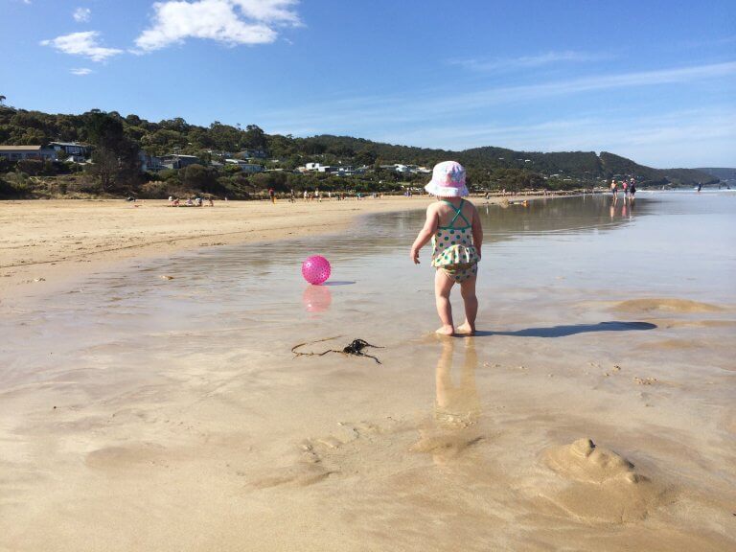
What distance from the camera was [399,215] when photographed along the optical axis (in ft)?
107

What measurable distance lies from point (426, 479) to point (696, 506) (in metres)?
1.02

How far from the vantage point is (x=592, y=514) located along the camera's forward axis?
2.06m

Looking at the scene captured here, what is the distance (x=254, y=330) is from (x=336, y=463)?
2742mm

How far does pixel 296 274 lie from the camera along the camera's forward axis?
8.77 metres

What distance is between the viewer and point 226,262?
10.5 meters

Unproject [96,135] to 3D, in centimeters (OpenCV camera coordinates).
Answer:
(-2728, -1410, 5584)

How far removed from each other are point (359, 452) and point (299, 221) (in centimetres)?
2257

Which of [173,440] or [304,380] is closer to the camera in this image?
[173,440]

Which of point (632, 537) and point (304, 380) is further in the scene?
point (304, 380)

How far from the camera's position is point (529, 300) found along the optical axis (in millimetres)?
6398

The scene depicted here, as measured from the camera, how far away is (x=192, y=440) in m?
2.71

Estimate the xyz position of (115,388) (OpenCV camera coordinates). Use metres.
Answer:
(-1.56, 0.70, 3.45)

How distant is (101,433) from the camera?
2.78 m

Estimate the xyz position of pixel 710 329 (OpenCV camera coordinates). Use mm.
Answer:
(2979, 462, 4836)

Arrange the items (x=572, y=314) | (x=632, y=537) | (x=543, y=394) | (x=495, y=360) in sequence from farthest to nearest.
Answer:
(x=572, y=314)
(x=495, y=360)
(x=543, y=394)
(x=632, y=537)

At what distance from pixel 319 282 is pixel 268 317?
2119mm

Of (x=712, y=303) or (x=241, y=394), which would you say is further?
(x=712, y=303)

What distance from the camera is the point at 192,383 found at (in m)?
3.54

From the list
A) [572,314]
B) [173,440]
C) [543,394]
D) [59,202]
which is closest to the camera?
[173,440]

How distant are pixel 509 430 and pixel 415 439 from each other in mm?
492

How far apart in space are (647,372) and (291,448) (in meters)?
2.49

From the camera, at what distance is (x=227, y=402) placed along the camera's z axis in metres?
3.22
